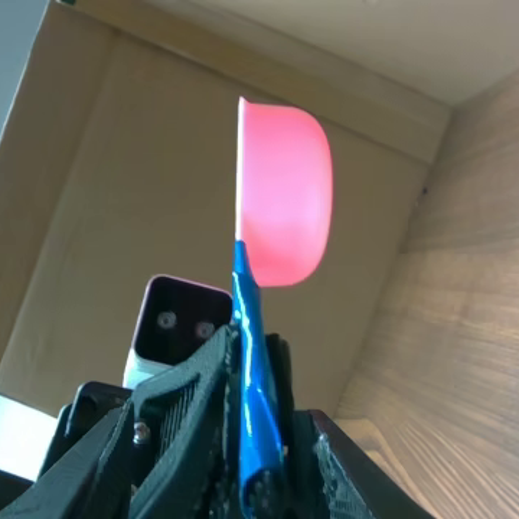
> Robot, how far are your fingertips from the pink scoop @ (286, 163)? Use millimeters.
Looks like 85 millimeters.
